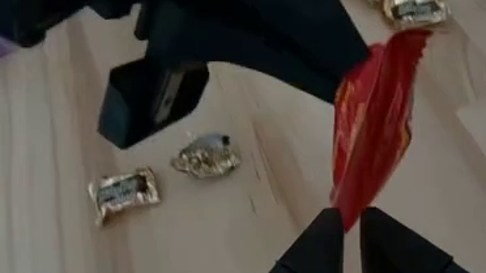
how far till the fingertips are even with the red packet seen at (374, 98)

The red packet seen at (374, 98) is 0.9 inches ahead.

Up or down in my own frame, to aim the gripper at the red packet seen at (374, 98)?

In the end effector's frame, the vertical direction toward the red packet seen at (374, 98) is up.

